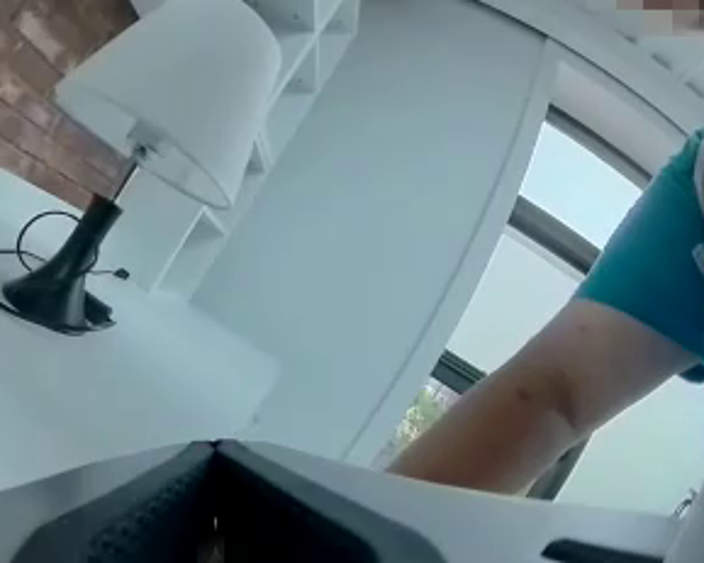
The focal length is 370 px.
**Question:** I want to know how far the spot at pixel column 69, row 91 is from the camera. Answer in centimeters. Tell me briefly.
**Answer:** The depth is 22.7 centimetres.

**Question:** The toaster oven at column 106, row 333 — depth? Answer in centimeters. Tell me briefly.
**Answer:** This photo doesn't show any toaster oven.

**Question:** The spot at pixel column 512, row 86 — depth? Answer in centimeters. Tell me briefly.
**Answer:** It's 167.3 centimetres away.

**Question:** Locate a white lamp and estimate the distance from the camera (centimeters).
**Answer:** column 166, row 98, 24.0 centimetres

